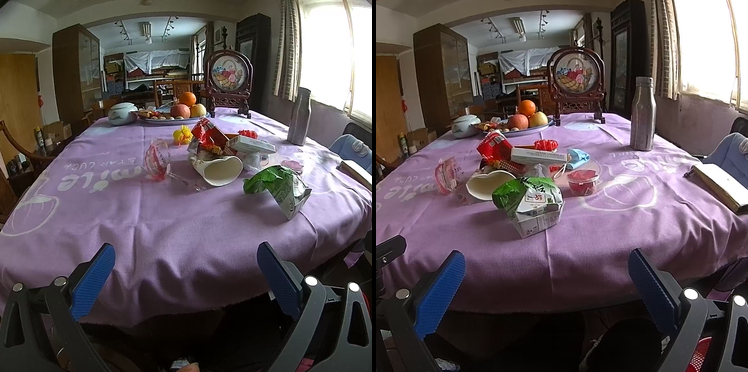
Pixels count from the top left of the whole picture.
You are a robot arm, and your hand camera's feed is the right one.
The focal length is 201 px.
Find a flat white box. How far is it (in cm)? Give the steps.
Location: (540, 156)
Edges: (510, 155), (567, 161)
Size in the image = sqrt((567 - 510)**2 + (161 - 155)**2) = 57 px
Real size ~ 10.3 cm
Distance from the camera = focal length * real size / size in the image = 201 * 10.3 / 57 = 36.3 cm
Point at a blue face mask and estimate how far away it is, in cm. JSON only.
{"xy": [577, 159], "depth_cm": 42.3}
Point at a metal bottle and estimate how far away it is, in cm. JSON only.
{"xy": [643, 115], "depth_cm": 46.8}
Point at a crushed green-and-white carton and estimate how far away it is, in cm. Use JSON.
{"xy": [534, 203], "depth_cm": 23.6}
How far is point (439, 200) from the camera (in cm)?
35.5
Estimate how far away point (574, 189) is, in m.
0.328
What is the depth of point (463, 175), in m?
0.445
